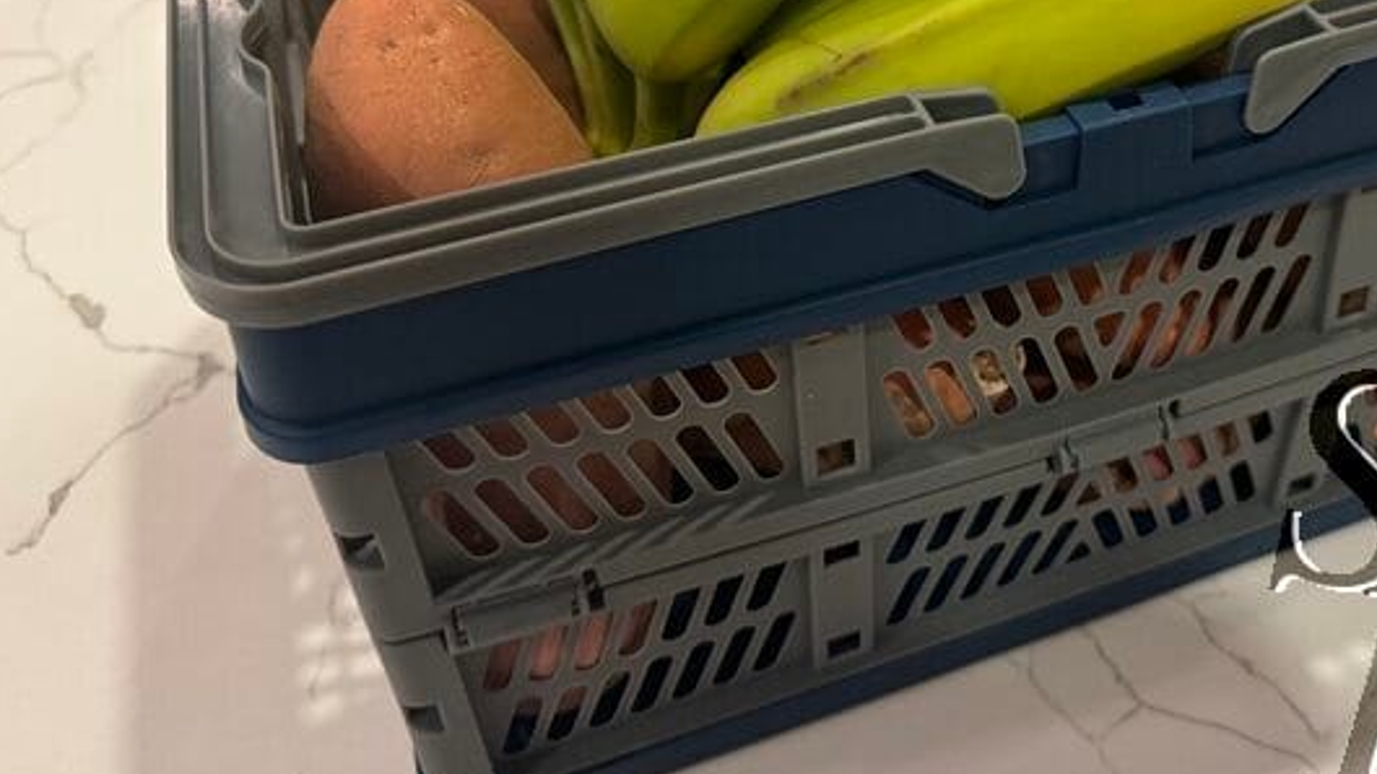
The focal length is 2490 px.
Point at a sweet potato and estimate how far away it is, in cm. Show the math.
Pixel: (422, 97)
Edge pixels: (313, 53), (585, 159)
Size in the image = sqrt((585 - 313)^2 + (159 - 53)^2) = 292 px
Real size ≈ 6.3 cm
Distance = focal length * real size / size in the image = 2490 * 6.3 / 292 = 53.7 cm
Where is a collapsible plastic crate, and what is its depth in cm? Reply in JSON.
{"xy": [900, 271], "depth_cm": 49.1}
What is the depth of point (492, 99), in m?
0.532
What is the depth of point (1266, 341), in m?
0.562
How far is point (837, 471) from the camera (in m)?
0.527
